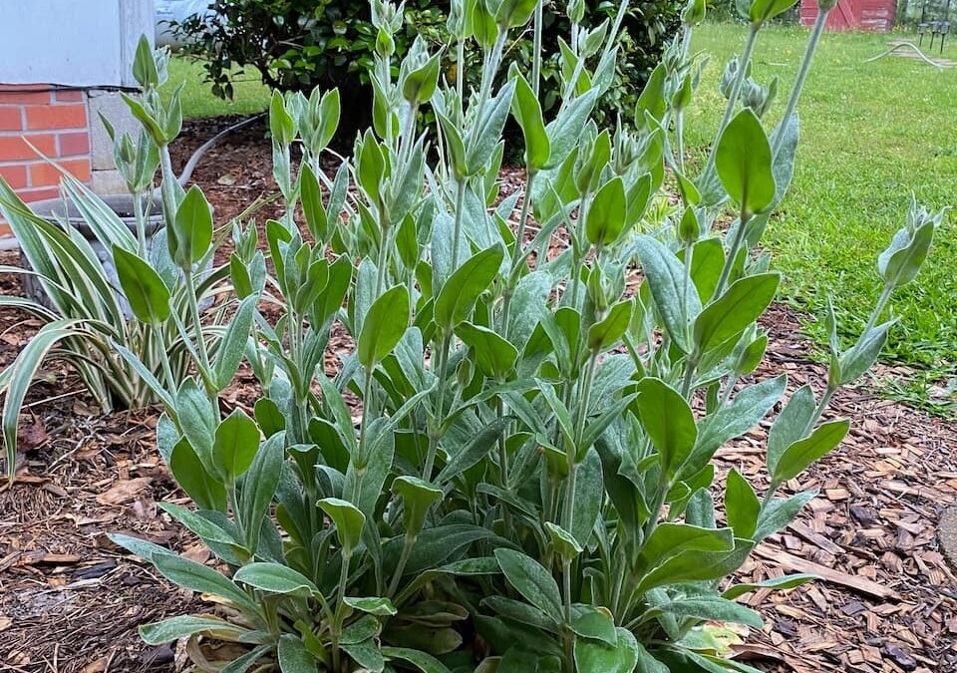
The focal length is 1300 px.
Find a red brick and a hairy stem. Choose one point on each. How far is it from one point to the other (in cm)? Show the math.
Red brick: at (56, 117), depth ≈ 347.2 cm
Hairy stem: at (800, 79), depth ≈ 158.5 cm
Gap across the image ≈ 155.1 cm
Depth gap = 347.2 − 158.5 = 188.7 cm
Total distance = √(gap across the image² + depth gap²) = √(155.1² + 188.7²) = 244.3 cm
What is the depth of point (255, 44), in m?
4.492
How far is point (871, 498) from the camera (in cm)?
246.1
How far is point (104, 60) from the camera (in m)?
3.564
